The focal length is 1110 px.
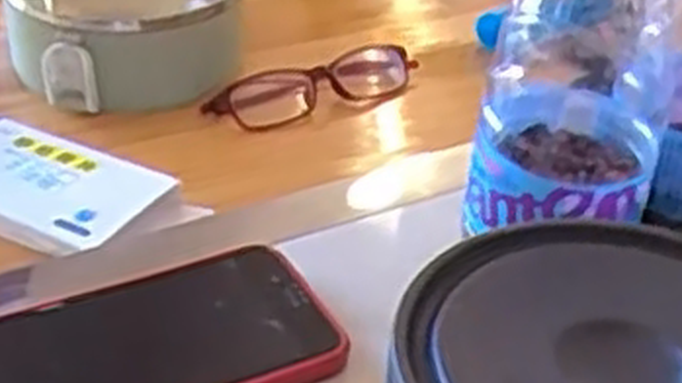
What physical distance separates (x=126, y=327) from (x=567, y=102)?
0.183 m

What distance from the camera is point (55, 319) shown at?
380mm

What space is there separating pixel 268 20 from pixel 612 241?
546 millimetres

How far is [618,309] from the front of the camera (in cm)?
29.3

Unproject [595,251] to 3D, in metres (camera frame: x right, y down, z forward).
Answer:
(0.072, 0.017, 0.312)

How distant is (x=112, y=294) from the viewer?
392 millimetres

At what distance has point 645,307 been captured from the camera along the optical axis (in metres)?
0.294

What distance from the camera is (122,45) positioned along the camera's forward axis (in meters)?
0.639

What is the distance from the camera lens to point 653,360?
0.278 m

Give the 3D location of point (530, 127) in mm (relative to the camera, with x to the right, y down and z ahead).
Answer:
(73, -24, 421)

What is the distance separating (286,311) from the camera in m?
0.384

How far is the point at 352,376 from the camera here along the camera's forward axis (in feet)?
1.207

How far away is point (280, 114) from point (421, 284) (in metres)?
0.387

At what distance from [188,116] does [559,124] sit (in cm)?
29.2

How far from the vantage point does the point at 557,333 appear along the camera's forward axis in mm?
282

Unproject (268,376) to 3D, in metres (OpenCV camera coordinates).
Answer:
(-0.023, 0.060, 0.359)

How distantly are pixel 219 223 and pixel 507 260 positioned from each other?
16.9 cm
